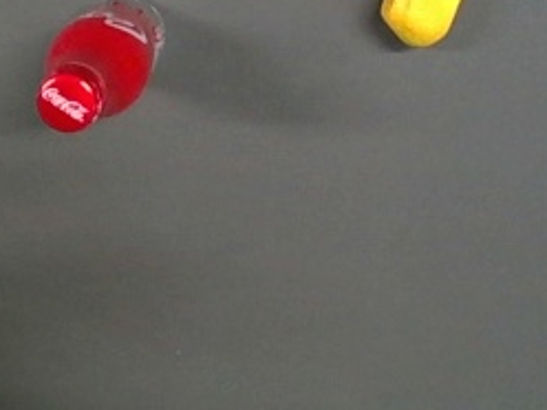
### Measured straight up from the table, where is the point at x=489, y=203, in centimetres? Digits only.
0

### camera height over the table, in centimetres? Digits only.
53

